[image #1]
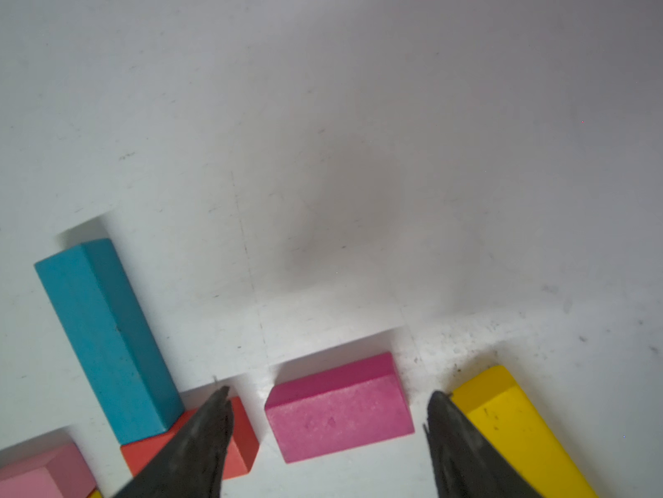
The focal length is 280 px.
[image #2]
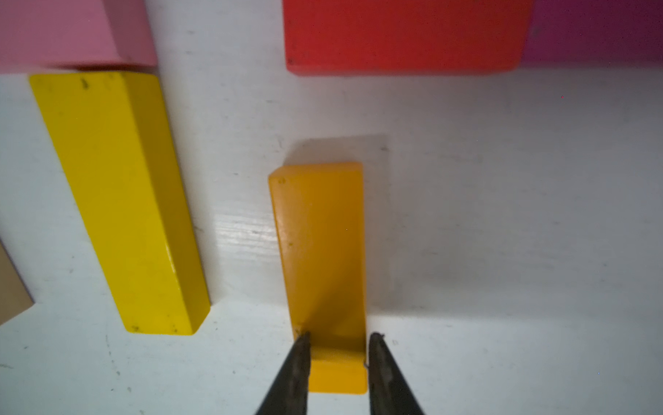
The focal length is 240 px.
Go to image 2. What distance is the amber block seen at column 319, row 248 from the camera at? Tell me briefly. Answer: Looks like 7.8 centimeters.
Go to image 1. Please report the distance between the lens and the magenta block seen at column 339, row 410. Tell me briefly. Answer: Estimated at 11.7 centimeters.
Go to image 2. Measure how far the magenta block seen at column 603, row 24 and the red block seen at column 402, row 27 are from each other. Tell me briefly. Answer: About 4.7 centimeters.
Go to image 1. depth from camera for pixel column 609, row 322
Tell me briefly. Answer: That's 11.8 centimeters.
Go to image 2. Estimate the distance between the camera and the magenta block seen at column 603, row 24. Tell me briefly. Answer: It's roughly 5.8 centimeters from the lens.
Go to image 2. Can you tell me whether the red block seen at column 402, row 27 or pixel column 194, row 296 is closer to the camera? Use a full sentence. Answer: The red block seen at column 402, row 27 is closer to the camera.
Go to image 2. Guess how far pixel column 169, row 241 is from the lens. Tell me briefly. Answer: I'd estimate 8.4 centimeters.
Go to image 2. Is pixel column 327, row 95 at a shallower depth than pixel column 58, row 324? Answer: Yes
